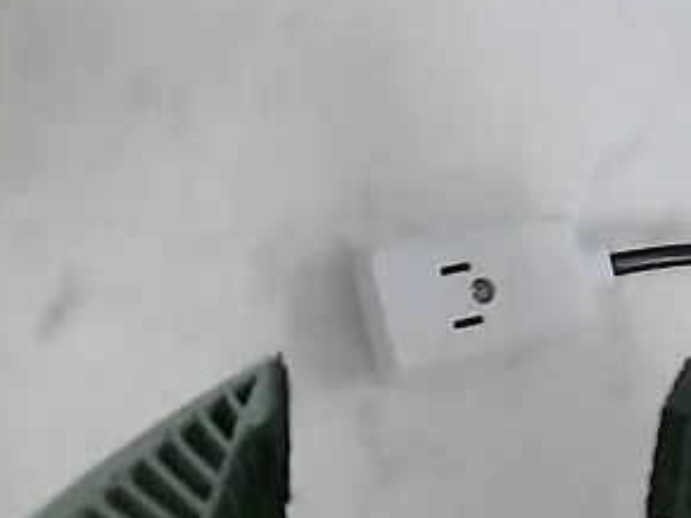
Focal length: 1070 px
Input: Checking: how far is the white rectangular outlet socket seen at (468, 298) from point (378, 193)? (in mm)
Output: 37 mm
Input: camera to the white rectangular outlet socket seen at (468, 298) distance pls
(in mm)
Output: 249 mm
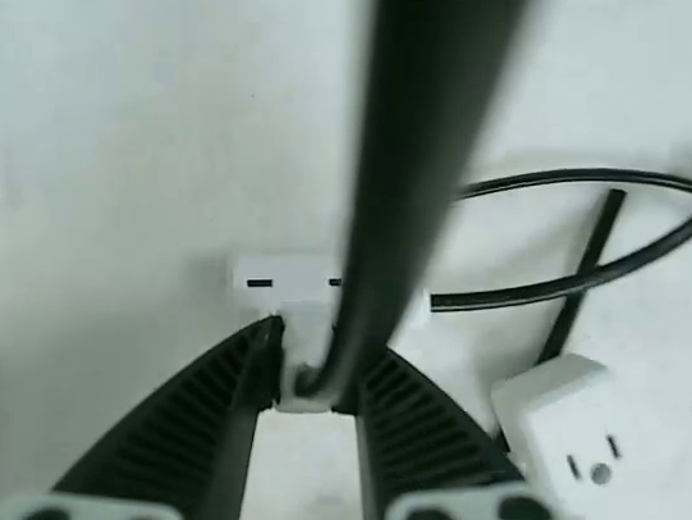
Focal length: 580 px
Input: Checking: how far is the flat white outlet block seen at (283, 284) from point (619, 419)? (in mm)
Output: 94 mm
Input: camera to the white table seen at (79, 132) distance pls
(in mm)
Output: 170 mm
